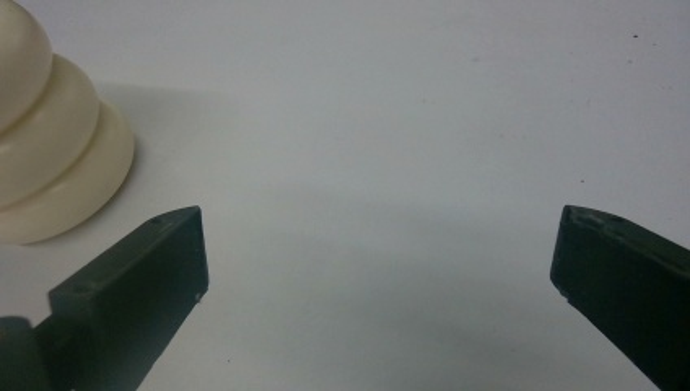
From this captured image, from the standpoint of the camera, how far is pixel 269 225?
0.616 feet

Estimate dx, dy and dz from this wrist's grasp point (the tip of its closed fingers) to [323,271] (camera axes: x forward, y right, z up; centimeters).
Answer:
(5.8, -1.9, -3.0)

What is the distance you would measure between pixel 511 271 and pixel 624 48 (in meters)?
0.176

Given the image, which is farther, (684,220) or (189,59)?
(189,59)

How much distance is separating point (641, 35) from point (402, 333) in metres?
0.245

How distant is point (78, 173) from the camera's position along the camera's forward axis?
0.613ft

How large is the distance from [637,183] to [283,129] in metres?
0.193

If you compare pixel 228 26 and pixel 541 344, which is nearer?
pixel 541 344

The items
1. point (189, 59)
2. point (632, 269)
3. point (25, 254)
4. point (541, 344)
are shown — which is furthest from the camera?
point (189, 59)

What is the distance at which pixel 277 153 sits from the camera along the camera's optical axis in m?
0.213

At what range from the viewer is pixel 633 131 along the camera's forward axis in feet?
0.620

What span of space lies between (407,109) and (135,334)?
189 millimetres

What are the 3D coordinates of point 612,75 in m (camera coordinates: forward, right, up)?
(0.212, 0.162, 0.072)

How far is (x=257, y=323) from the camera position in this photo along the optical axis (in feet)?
0.528

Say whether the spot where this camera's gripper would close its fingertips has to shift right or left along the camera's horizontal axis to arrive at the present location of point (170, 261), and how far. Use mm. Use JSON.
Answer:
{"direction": "left", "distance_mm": 46}

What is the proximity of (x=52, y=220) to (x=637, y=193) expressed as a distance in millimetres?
298

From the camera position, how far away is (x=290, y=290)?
0.167 meters

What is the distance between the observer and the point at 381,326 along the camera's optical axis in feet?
0.502

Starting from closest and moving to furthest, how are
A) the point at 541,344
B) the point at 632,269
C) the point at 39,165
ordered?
the point at 632,269
the point at 541,344
the point at 39,165

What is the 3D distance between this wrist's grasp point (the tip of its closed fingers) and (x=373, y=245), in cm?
6.4

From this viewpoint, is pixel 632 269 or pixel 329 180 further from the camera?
pixel 329 180

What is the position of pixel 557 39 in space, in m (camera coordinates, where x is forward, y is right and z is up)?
(0.235, 0.143, 0.104)

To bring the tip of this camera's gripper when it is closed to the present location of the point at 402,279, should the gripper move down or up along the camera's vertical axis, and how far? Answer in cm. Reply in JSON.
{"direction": "down", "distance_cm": 3.2}

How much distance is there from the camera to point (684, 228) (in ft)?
0.519

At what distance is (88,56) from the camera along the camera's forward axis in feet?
0.992

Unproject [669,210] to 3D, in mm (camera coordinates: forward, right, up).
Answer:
(163, 151, -7)

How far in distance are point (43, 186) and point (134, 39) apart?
0.619 feet
